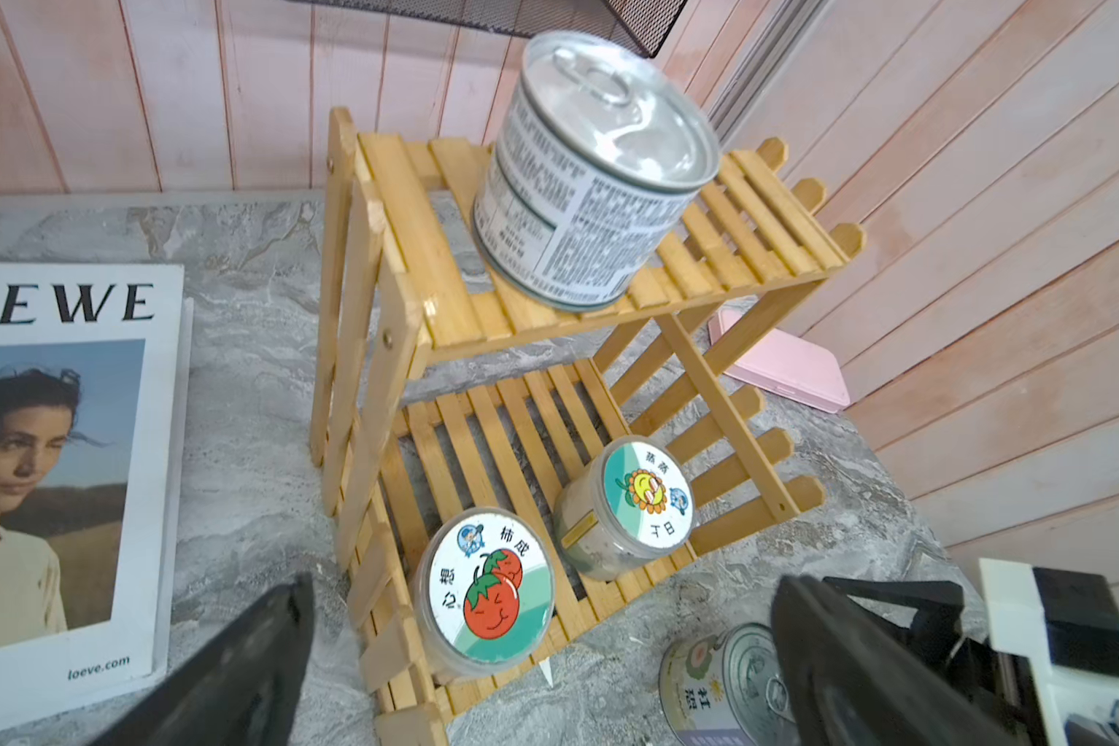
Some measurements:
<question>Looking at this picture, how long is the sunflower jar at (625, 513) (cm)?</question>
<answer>11.1</answer>
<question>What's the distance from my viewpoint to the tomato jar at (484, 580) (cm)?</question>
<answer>28.7</answer>
